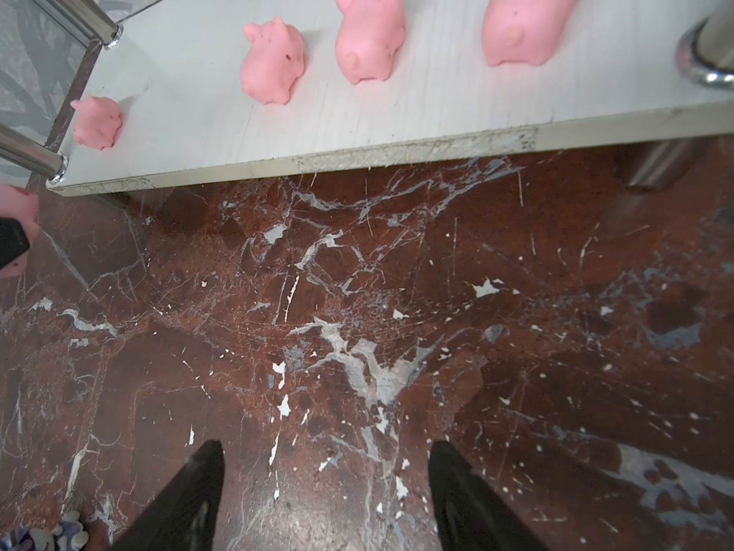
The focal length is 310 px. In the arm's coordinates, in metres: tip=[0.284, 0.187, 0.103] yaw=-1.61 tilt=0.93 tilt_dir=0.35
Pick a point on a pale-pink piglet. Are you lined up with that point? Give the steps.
Pale-pink piglet: pixel (274, 65)
Where the gripper would land if lowered vertically: (396, 431)
Offset right in the picture ≈ -0.029 m
Offset up in the picture ≈ 0.179 m
Picture right, in the arm's axes = (cos(yaw), sin(yaw)) = (cos(-1.61), sin(-1.61)) = (-0.039, -0.999)
Picture up, in the arm's axes = (-sin(yaw), cos(yaw)) = (0.999, -0.039)
Move = offset right * picture right + offset up * picture up = -0.029 * (-0.039, -0.999) + 0.179 * (0.999, -0.039) = (0.180, 0.022) m
Goal = tip + move = (0.284, 0.187) + (0.180, 0.022) = (0.464, 0.209) m
Length of the move = sqrt(0.180^2 + 0.022^2) = 0.181 m
Lined up (within 0.02 m)? 0.181 >= 0.02, so no
